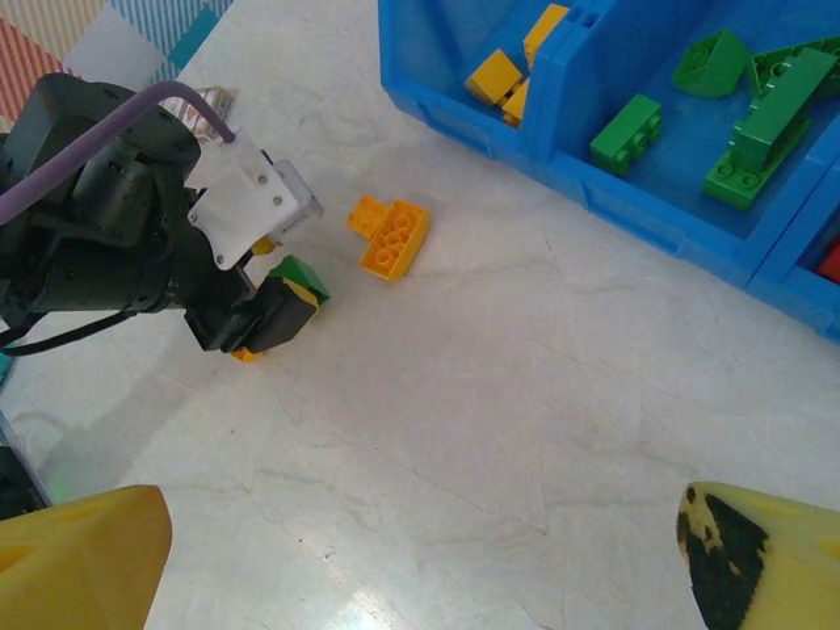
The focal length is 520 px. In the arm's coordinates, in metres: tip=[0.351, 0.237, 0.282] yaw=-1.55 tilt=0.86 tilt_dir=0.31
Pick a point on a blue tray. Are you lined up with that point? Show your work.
Blue tray: pixel (617, 49)
Going straight down, the gripper lands at: (556, 505)
Gap right in the image ≈ 0.074 m
Gap up in the image ≈ 0.268 m
Image right, in the arm's axes = (cos(yaw), sin(yaw)) = (cos(-1.55), sin(-1.55)) = (0.021, -1.000)
Image up, in the arm's axes = (-sin(yaw), cos(yaw)) = (1.000, 0.021)
Move = gap right * image right + gap up * image up = 0.074 * (0.021, -1.000) + 0.268 * (1.000, 0.021) = (0.270, -0.068) m
Target = tip + move = (0.351, 0.237) + (0.270, -0.068) = (0.621, 0.169) m
Length of the move = sqrt(0.270^2 + (-0.068)^2) = 0.278 m
Lined up (within 0.02 m)? 0.278 >= 0.02, so no
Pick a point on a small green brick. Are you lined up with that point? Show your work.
Small green brick: pixel (622, 143)
Going straight down, the gripper lands at: (556, 505)
Gap right in the image ≈ 0.072 m
Gap up in the image ≈ 0.231 m
Image right, in the arm's axes = (cos(yaw), sin(yaw)) = (cos(-1.55), sin(-1.55)) = (0.021, -1.000)
Image up, in the arm's axes = (-sin(yaw), cos(yaw)) = (1.000, 0.021)
Move = gap right * image right + gap up * image up = 0.072 * (0.021, -1.000) + 0.231 * (1.000, 0.021) = (0.233, -0.067) m
Target = tip + move = (0.351, 0.237) + (0.233, -0.067) = (0.584, 0.170) m
Length of the move = sqrt(0.233^2 + (-0.067)^2) = 0.242 m
Lined up (within 0.02 m)? 0.242 >= 0.02, so no
